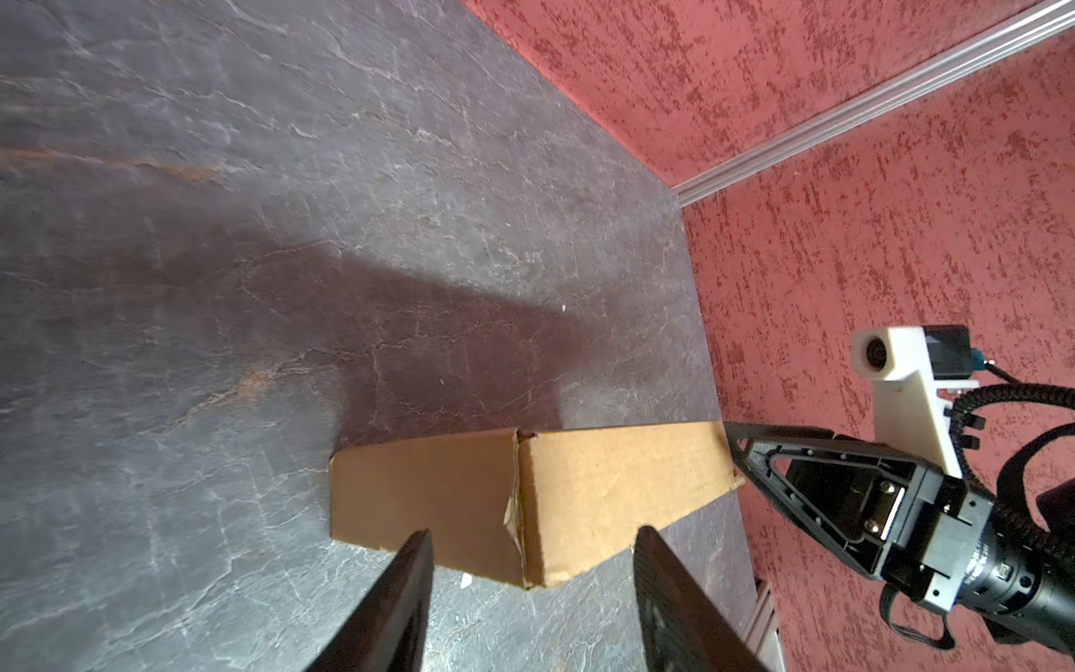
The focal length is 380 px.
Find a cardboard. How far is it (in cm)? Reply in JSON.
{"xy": [532, 505], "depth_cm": 12.2}
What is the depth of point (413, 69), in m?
0.308
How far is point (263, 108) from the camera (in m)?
0.215
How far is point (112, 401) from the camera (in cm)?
14.9
